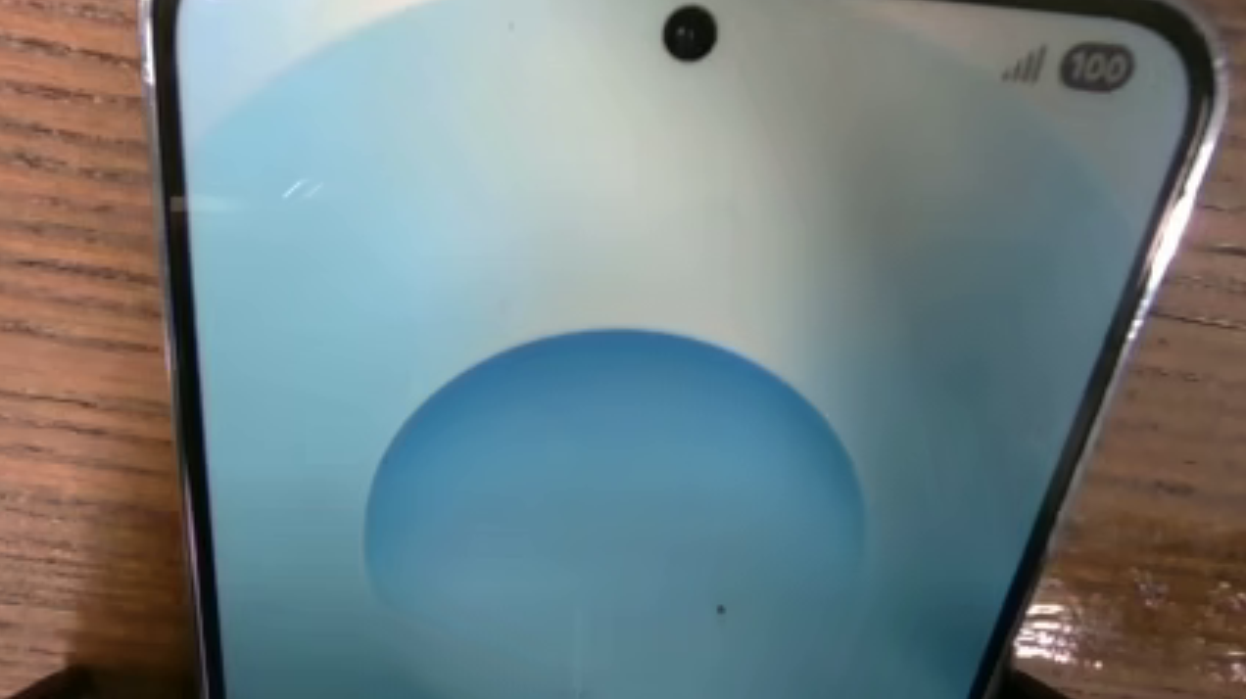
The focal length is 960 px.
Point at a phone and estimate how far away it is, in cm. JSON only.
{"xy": [674, 224], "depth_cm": 6.7}
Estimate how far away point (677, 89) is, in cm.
6.3
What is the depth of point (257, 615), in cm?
8.1
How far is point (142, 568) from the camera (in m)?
0.089
